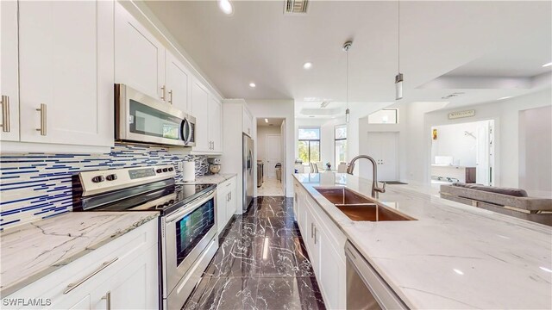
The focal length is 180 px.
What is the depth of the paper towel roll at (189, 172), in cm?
242.6
